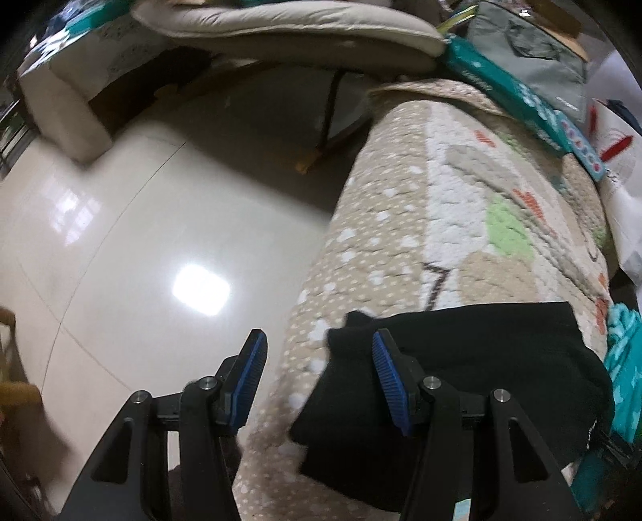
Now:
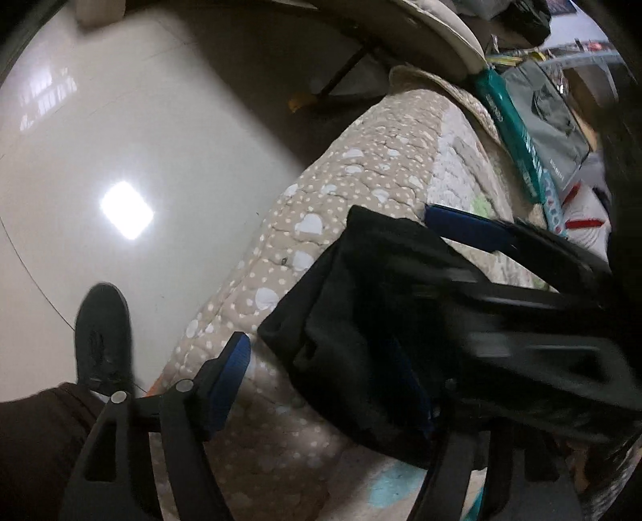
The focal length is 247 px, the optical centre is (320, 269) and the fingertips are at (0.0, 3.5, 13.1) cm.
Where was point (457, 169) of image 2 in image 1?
[457, 190]
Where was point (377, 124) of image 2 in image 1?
[365, 181]
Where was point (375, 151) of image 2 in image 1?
[364, 223]
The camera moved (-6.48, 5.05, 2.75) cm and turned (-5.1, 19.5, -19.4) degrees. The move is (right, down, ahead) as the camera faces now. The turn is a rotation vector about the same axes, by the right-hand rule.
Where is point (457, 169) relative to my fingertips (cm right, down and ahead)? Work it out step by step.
In image 1: (457, 190)
Lens distortion: too large to triangulate
Depth ≈ 21.4 cm
Right of the camera ≈ 14.3 cm
Down from the camera ≈ -10.5 cm
Offset = (right, down, depth) − fingertips = (14.3, -10.5, 21.4) − (0.0, 3.5, 13.1) = (14.3, -14.0, 8.3) cm
Between the fingers? no
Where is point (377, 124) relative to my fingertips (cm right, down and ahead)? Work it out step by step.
In image 1: (365, 181)
Lens distortion: too large to triangulate
Depth ≈ 20.1 cm
Right of the camera ≈ 5.5 cm
Down from the camera ≈ -13.8 cm
Offset = (right, down, depth) − fingertips = (5.5, -13.8, 20.1) − (0.0, 3.5, 13.1) = (5.5, -17.3, 7.0) cm
Between the fingers? no
